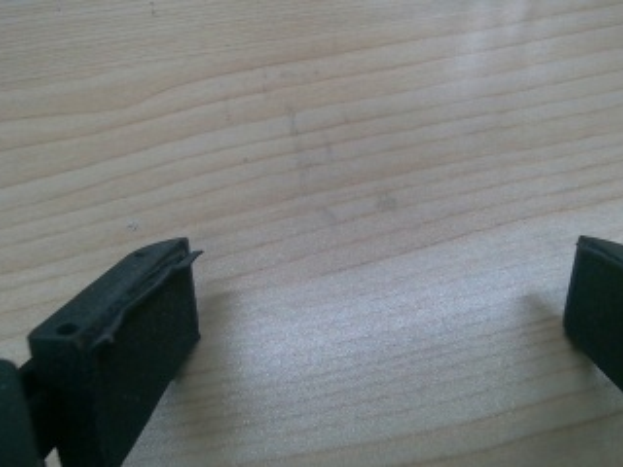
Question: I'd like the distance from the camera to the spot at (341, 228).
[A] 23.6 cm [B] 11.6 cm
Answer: B

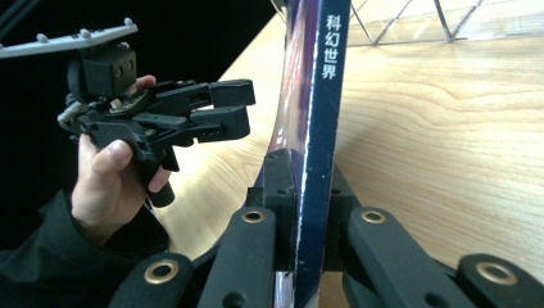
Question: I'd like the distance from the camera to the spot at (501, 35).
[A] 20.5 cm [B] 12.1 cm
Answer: A

